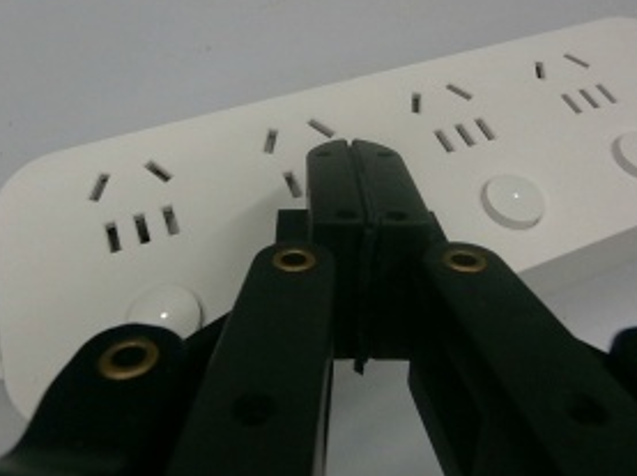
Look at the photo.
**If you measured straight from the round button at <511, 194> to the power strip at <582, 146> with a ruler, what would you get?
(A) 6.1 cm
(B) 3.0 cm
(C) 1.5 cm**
B

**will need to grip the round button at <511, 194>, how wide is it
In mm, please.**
14 mm.

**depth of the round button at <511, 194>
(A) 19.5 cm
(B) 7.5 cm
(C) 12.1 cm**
C

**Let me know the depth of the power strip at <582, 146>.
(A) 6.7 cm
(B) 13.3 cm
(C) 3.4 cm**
B

